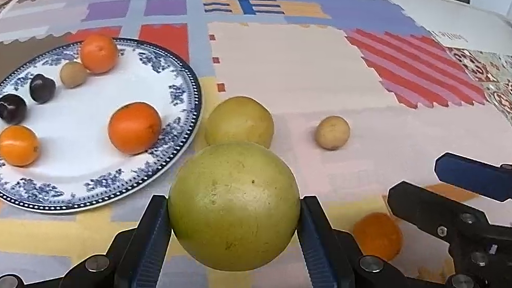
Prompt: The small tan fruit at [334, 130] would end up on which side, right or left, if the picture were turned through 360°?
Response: Right.

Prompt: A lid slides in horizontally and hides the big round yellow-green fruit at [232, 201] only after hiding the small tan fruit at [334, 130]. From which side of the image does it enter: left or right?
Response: Right.

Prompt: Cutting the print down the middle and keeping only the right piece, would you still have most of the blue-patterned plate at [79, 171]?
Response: No.

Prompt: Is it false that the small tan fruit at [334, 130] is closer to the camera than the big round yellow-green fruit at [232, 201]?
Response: Yes.

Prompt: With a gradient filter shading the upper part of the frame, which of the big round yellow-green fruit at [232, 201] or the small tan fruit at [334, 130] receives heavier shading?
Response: The small tan fruit.

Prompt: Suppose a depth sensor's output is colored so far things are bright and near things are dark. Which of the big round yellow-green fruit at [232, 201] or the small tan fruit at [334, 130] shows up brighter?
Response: The small tan fruit.

